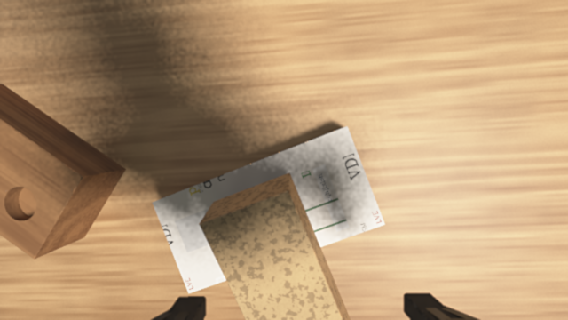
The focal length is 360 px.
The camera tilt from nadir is 7°.
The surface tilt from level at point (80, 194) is 90°.
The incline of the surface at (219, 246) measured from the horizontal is 10°.
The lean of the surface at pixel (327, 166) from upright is 90°.
